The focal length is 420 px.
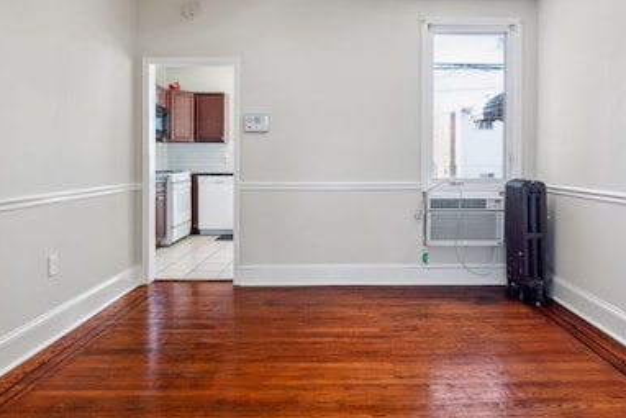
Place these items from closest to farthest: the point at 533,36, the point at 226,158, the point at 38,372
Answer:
1. the point at 38,372
2. the point at 533,36
3. the point at 226,158

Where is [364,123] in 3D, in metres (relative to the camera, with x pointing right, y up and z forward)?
(0.46, 0.75, 3.56)

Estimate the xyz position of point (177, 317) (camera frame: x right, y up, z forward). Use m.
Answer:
(-0.92, -0.73, 3.08)

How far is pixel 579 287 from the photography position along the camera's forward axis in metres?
2.95

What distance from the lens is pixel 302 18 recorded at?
3458 mm

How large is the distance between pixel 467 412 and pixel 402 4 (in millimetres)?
3040

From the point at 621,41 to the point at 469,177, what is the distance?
5.11 feet

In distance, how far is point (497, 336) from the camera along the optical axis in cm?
263

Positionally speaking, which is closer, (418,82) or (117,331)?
(117,331)

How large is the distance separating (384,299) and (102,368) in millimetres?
1932

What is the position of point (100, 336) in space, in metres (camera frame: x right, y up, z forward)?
(-1.30, -0.77, 2.80)

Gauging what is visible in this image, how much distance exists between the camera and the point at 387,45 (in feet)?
11.4

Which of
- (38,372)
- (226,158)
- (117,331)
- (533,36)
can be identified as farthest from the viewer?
(226,158)

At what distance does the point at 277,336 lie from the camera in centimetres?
272

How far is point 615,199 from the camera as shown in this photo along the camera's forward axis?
97.6 inches

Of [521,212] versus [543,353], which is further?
[521,212]

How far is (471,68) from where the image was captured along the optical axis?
355cm

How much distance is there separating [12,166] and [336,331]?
2.06 metres

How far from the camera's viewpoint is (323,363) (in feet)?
7.77

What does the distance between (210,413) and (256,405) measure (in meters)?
0.20

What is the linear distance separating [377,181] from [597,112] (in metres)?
1.70

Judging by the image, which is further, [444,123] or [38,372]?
[444,123]

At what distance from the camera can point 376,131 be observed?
3.57 metres
